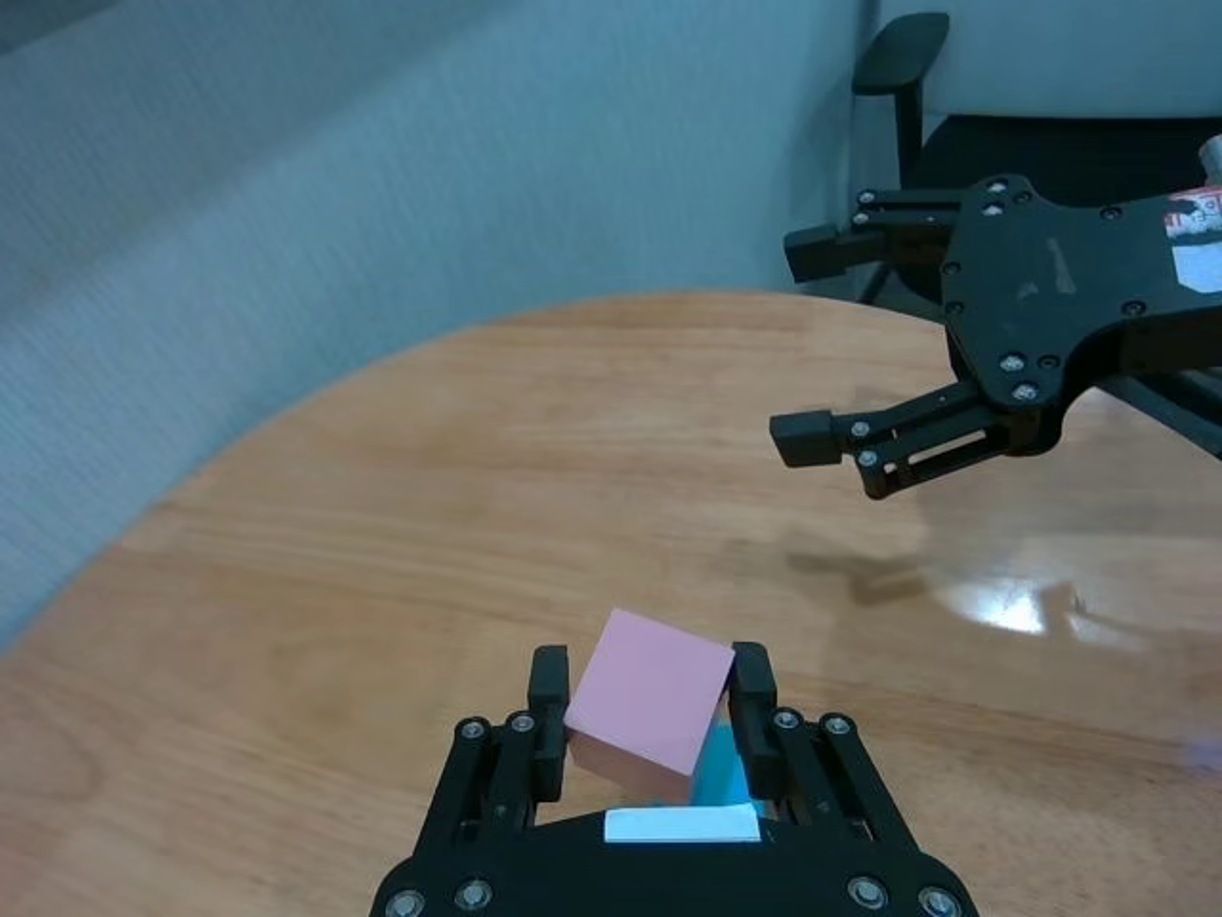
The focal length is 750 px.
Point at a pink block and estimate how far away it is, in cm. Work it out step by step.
Location: (650, 694)
Opposite edges: (619, 780), (669, 628)
Size in the image = sqrt((669 - 619)**2 + (780 - 628)**2) = 160 px
Actual size ~ 3.6 cm
Depth = focal length * actual size / size in the image = 750 * 3.6 / 160 = 16.9 cm
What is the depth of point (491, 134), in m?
0.57
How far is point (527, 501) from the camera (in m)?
0.36
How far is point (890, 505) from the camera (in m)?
0.32
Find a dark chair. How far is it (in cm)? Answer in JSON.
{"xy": [898, 56], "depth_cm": 97.0}
